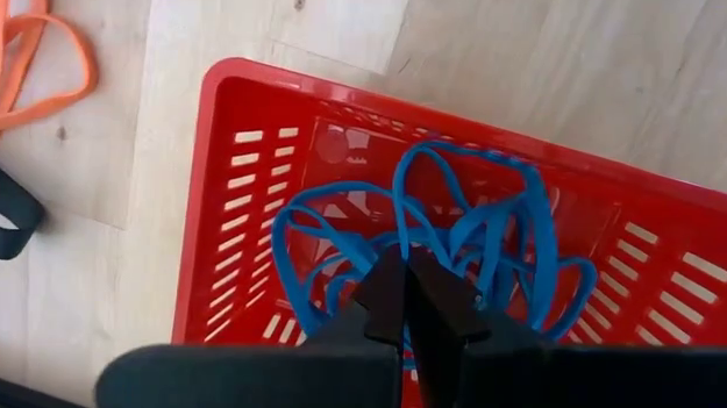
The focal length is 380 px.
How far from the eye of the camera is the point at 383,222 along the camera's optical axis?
15.3 cm

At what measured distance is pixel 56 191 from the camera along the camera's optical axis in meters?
0.170

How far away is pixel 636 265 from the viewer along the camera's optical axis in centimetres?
12.9

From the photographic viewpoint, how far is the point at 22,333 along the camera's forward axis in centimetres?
19.7

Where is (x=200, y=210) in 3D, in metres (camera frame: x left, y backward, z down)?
(0.044, -0.102, 0.002)

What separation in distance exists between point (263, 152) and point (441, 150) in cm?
6.4

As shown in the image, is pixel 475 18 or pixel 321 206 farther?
pixel 321 206

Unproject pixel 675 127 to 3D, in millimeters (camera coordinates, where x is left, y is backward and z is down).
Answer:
(-113, -134, -28)

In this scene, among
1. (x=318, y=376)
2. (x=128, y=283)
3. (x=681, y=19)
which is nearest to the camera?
(x=318, y=376)

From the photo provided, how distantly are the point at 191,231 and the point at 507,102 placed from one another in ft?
0.379

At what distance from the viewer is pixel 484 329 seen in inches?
2.43

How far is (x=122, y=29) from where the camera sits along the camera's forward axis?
5.77 inches

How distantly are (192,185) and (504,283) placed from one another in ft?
0.387

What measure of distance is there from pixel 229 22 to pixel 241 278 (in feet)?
0.313

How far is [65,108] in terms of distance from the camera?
6.25 inches

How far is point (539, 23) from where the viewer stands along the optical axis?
0.130 metres

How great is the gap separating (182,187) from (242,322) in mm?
64

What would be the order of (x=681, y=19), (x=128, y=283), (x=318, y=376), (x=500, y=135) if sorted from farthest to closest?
(x=128, y=283), (x=681, y=19), (x=500, y=135), (x=318, y=376)

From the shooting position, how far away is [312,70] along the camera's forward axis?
5.62 inches

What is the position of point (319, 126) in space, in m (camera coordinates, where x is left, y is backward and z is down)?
(0.017, -0.145, -0.030)

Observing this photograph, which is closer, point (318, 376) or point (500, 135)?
point (318, 376)

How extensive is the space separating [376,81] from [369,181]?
0.038 metres

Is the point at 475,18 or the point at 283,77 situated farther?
the point at 475,18
